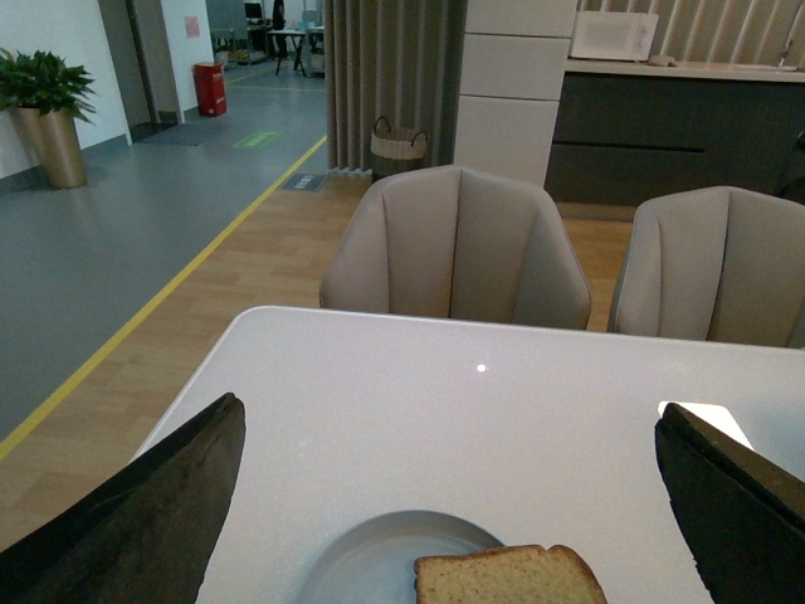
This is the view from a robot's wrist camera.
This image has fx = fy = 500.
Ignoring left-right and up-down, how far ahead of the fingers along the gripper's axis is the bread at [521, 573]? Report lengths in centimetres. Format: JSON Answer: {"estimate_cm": 16.1}
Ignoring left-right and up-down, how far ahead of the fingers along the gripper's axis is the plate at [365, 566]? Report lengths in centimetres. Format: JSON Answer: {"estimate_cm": 19.2}
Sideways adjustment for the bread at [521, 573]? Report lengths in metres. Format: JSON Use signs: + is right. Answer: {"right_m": 0.087}
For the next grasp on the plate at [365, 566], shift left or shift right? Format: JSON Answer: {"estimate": "left"}
